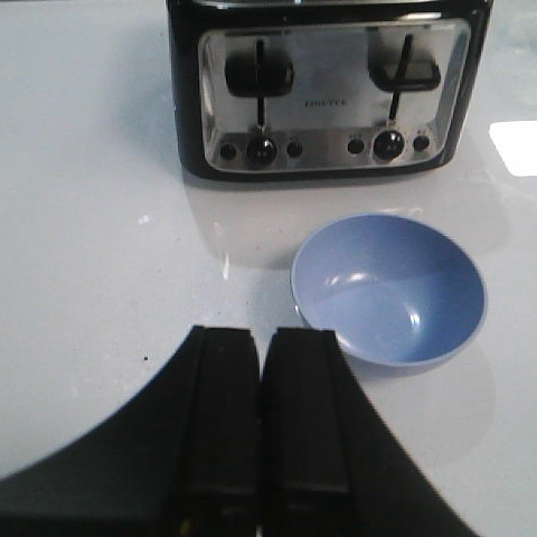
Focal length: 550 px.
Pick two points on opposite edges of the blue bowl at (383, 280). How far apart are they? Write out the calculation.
Physical size ~ 13.2 cm
Edge pixels: (294, 258), (481, 321)
Size in pixels = sqrt((481 - 294)**2 + (321 - 258)**2) = 197 px
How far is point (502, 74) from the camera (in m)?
0.658
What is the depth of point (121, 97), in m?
0.629
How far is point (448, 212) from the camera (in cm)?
50.6
